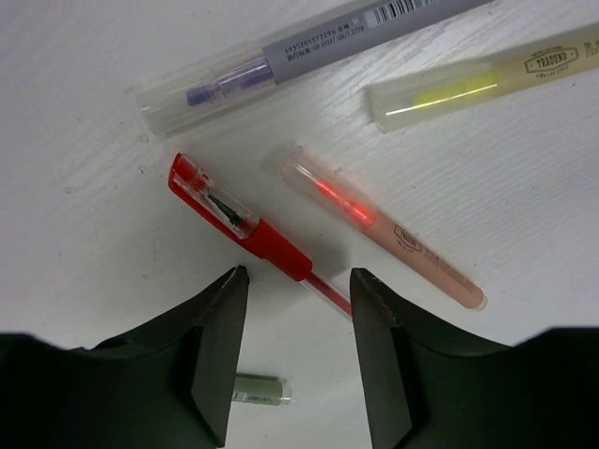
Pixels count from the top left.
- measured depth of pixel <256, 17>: 10.2 centimeters
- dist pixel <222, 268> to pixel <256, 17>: 8.8 centimeters
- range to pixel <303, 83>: 11.4 centimeters
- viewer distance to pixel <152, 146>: 11.6 centimeters
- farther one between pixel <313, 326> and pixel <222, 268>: Pixel <313, 326>
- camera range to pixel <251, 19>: 10.2 centimeters
